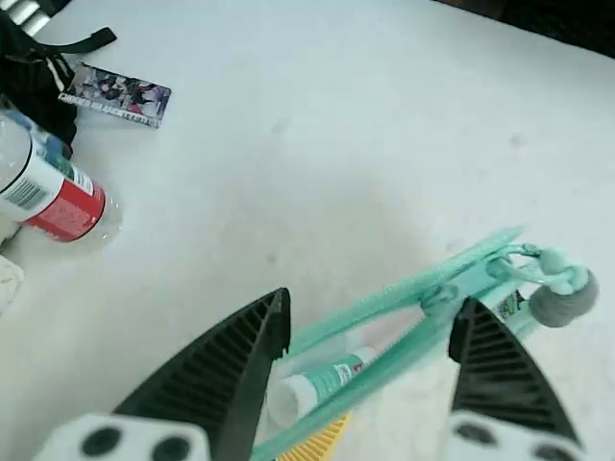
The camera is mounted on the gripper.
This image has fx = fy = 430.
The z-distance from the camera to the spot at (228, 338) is 107mm.
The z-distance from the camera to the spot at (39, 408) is 355mm.
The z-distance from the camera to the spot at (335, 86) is 416mm.
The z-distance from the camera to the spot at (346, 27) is 439mm.
